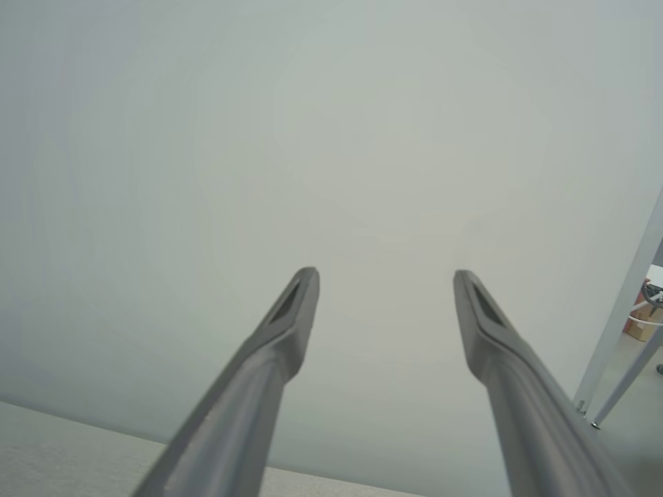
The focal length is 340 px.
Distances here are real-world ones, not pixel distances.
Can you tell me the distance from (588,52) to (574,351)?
409mm

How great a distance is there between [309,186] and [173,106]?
0.22m

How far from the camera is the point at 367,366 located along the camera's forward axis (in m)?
0.53

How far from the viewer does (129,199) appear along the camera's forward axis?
0.55 m

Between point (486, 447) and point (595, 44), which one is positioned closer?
point (595, 44)

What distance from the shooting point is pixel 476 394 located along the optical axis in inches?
19.99

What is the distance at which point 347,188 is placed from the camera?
1.577 feet

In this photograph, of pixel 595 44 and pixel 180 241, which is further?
pixel 180 241

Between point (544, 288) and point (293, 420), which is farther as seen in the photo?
point (293, 420)

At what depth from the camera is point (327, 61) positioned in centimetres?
45.3

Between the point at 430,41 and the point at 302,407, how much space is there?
568 mm

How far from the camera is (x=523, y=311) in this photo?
0.47 meters

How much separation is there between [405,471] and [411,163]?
49.5 cm

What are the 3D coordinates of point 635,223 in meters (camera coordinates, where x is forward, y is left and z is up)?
(0.395, -0.397, 0.032)

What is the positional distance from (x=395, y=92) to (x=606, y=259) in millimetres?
365

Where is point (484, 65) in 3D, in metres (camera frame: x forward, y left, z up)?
(0.409, -0.194, 0.234)

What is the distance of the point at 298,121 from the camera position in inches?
18.76

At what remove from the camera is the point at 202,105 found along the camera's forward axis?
49.8 centimetres

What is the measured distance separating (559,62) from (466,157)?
0.515 feet

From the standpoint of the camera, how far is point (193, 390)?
0.58m

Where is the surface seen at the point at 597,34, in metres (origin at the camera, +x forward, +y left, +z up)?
(0.360, -0.317, 0.257)

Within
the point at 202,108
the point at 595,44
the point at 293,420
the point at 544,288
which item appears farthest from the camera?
the point at 293,420

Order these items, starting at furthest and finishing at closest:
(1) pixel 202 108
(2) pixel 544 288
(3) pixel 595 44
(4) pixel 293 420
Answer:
1. (4) pixel 293 420
2. (1) pixel 202 108
3. (2) pixel 544 288
4. (3) pixel 595 44
